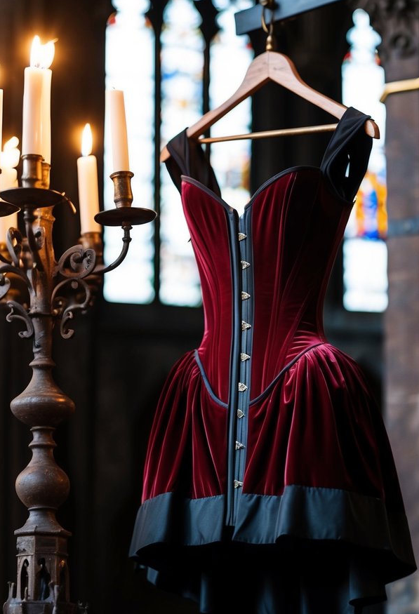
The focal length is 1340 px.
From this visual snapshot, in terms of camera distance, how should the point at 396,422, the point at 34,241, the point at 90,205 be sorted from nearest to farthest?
the point at 34,241
the point at 90,205
the point at 396,422

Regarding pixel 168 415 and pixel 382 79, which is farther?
pixel 382 79

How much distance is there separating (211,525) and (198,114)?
939cm

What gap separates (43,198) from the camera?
3395 millimetres

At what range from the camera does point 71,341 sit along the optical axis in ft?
35.5

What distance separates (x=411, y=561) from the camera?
3498 millimetres

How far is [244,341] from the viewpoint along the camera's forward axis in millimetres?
3576

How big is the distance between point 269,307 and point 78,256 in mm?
534

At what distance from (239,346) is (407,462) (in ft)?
13.3

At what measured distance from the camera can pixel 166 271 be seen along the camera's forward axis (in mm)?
12281

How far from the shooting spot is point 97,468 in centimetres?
1172

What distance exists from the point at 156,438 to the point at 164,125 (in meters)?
9.00

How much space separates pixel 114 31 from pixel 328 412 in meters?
9.46

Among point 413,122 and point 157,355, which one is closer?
point 413,122

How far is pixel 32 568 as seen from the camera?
126 inches

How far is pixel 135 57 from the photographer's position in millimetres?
12434

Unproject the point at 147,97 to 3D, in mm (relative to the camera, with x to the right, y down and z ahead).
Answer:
(-578, -1935, 12433)

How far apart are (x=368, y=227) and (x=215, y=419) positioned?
954 centimetres

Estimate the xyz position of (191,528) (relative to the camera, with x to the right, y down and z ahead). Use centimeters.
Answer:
(-5, 58, 351)

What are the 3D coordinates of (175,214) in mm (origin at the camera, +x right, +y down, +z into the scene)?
(-316, -852, 12363)

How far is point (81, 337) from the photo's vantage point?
1086cm

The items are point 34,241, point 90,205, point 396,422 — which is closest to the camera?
point 34,241
